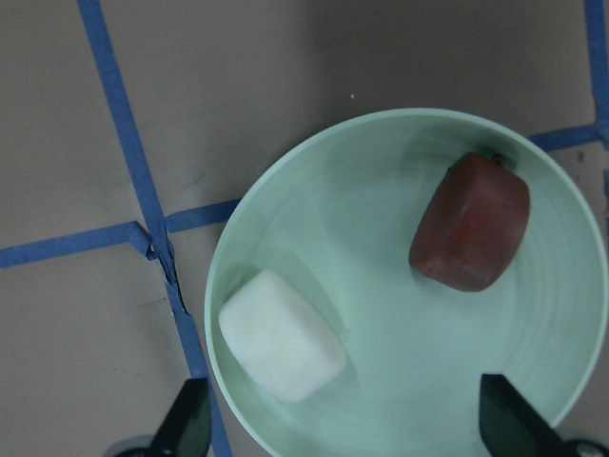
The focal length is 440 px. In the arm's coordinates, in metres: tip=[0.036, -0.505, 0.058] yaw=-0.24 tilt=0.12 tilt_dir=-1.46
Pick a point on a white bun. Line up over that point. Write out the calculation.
White bun: pixel (282, 336)
Going straight down, the gripper lands at: (327, 322)
Error right in the picture ≈ -0.023 m
Error up in the picture ≈ 0.000 m
Picture right, in the arm's axes = (cos(yaw), sin(yaw)) = (cos(-0.24), sin(-0.24)) = (0.971, -0.238)
Picture up, in the arm's axes = (-sin(yaw), cos(yaw)) = (0.238, 0.971)
Move = error right × picture right + error up × picture up = -0.023 × (0.971, -0.238) + 0.000 × (0.238, 0.971) = (-0.022, 0.005) m
New position = tip + move = (0.036, -0.505) + (-0.022, 0.005) = (0.014, -0.500) m
Distance to move = √((-0.022)² + 0.005²) = 0.023 m
Already lined up (within 0.02 m)? 0.023 ≥ 0.02, so no
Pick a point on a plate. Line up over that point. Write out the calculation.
Plate: pixel (381, 314)
Going straight down, the gripper lands at: (327, 322)
Error right in the picture ≈ 0.028 m
Error up in the picture ≈ -0.001 m
Picture right, in the arm's axes = (cos(yaw), sin(yaw)) = (cos(-0.24), sin(-0.24)) = (0.971, -0.238)
Picture up, in the arm's axes = (-sin(yaw), cos(yaw)) = (0.238, 0.971)
Move = error right × picture right + error up × picture up = 0.028 × (0.971, -0.238) + (-0.001) × (0.238, 0.971) = (0.027, -0.008) m
New position = tip + move = (0.036, -0.505) + (0.027, -0.008) = (0.063, -0.513) m
Distance to move = √(0.027² + (-0.008)²) = 0.028 m
Already lined up (within 0.02 m)? 0.028 ≥ 0.02, so no
